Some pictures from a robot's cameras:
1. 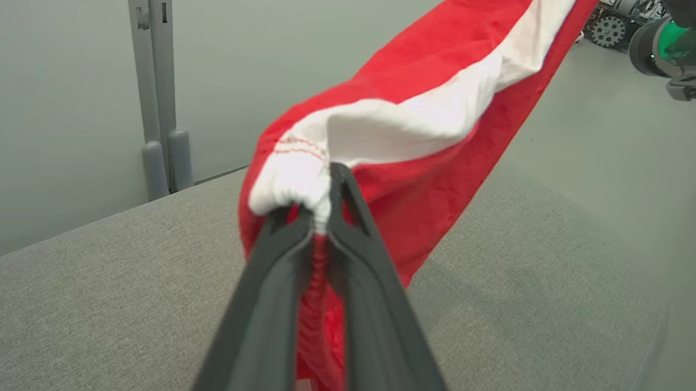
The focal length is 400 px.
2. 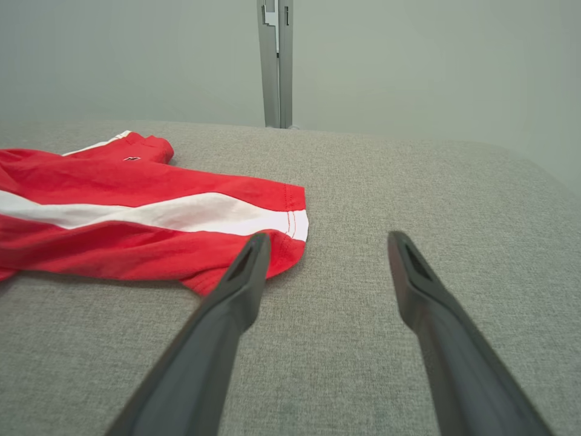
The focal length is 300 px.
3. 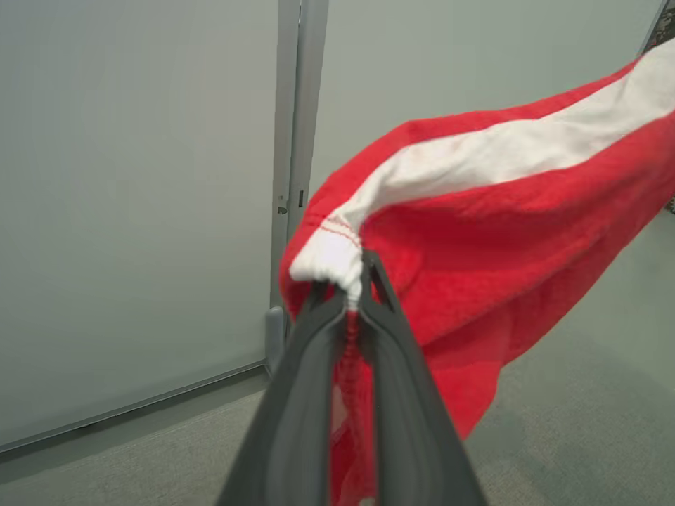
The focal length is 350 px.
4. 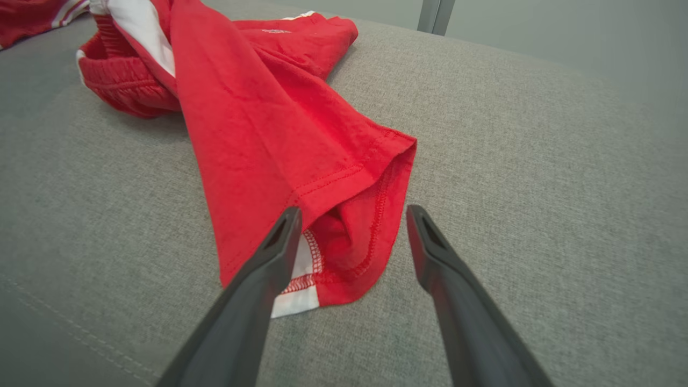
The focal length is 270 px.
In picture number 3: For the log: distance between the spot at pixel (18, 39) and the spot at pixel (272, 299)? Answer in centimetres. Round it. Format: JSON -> {"estimate_cm": 51}
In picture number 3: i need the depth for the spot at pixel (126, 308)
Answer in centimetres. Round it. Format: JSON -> {"estimate_cm": 54}
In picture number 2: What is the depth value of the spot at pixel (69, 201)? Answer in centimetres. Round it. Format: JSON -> {"estimate_cm": 23}
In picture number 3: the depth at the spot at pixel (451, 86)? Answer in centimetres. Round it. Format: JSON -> {"estimate_cm": 64}
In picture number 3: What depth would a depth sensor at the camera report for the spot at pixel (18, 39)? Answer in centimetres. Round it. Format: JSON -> {"estimate_cm": 32}
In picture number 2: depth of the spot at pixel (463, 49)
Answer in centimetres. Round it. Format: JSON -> {"estimate_cm": 60}
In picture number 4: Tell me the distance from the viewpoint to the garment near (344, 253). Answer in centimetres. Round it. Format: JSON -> {"estimate_cm": 13}
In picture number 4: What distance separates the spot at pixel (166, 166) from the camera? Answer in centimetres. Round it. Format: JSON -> {"estimate_cm": 17}
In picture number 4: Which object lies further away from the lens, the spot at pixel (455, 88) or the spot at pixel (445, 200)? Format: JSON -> {"estimate": "spot at pixel (455, 88)"}
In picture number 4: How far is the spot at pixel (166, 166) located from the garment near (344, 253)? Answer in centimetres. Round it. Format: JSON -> {"estimate_cm": 13}
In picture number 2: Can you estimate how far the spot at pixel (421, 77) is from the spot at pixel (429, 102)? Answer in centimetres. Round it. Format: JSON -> {"estimate_cm": 6}
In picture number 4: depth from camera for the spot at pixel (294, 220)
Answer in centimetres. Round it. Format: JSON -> {"estimate_cm": 10}
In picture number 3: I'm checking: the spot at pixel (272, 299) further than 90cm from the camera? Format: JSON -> {"estimate": false}
